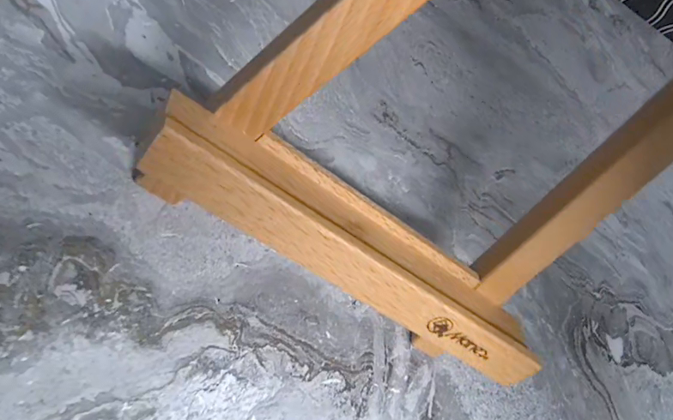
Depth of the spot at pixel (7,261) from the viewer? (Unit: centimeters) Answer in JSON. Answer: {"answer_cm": 19.4}
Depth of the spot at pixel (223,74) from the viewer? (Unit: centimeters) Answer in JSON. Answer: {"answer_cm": 26.9}
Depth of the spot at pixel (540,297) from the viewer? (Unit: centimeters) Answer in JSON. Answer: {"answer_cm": 37.4}
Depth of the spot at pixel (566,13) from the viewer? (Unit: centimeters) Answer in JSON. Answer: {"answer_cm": 48.9}
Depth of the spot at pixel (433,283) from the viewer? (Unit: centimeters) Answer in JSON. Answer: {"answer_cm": 23.8}
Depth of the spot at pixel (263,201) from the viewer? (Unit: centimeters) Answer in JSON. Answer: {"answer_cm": 20.3}
